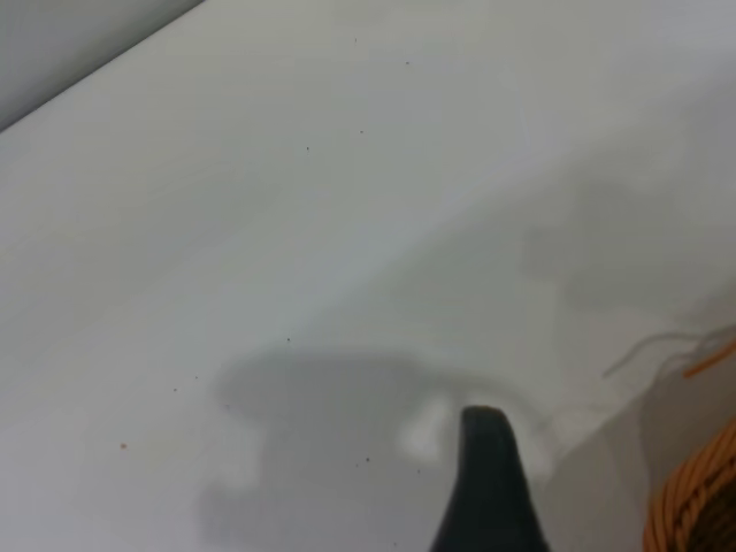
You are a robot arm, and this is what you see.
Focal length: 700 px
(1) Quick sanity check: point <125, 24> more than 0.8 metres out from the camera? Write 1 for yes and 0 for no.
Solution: 0
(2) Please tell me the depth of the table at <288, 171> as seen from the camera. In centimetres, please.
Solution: 37.5 centimetres
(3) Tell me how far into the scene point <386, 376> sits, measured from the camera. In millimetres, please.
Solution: 349 millimetres
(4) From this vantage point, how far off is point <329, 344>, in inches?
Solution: 13.9 inches
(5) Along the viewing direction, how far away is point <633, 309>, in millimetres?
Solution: 358 millimetres
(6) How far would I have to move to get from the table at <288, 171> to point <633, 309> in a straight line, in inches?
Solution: 7.5 inches
